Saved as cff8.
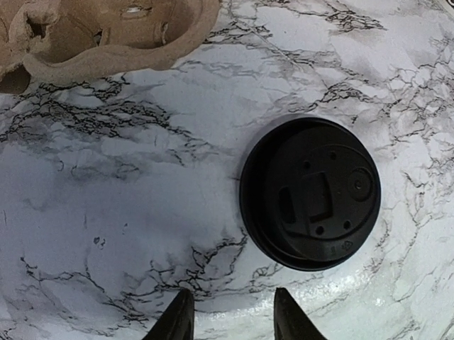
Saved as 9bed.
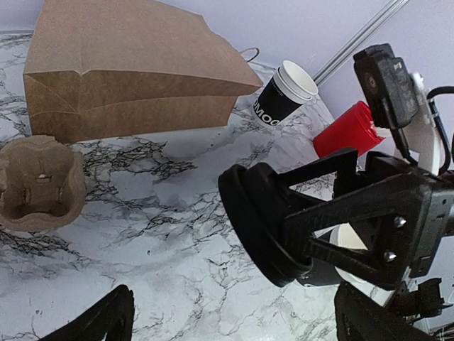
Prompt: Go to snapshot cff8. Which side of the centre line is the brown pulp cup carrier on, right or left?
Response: left

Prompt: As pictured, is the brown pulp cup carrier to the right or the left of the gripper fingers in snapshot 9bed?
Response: left

